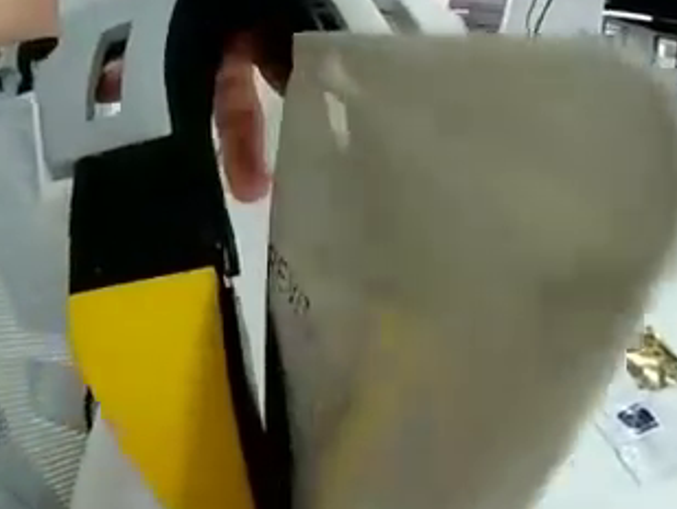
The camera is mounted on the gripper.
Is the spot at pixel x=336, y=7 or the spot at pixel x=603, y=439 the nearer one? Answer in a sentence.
The spot at pixel x=336, y=7 is closer.

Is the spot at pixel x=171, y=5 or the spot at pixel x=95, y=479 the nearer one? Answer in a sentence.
The spot at pixel x=171, y=5 is closer.

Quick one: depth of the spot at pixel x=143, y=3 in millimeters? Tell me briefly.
Roughly 77 millimeters.

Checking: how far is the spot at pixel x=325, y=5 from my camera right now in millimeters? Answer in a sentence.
Its depth is about 82 millimeters.

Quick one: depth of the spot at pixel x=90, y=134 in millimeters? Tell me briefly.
Somewhere near 65 millimeters.

